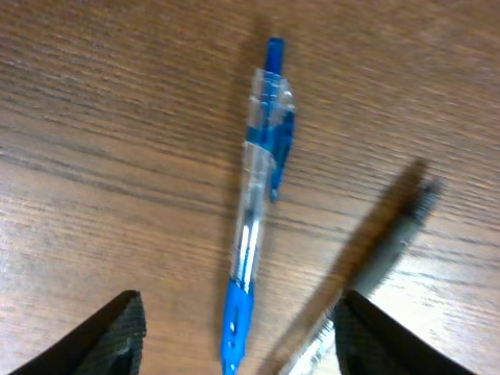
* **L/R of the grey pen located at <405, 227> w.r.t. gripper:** right
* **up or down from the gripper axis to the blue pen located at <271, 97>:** up
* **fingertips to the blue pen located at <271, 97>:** 6 centimeters
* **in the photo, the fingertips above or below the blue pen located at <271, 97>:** below
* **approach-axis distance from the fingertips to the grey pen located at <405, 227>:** 4 centimeters
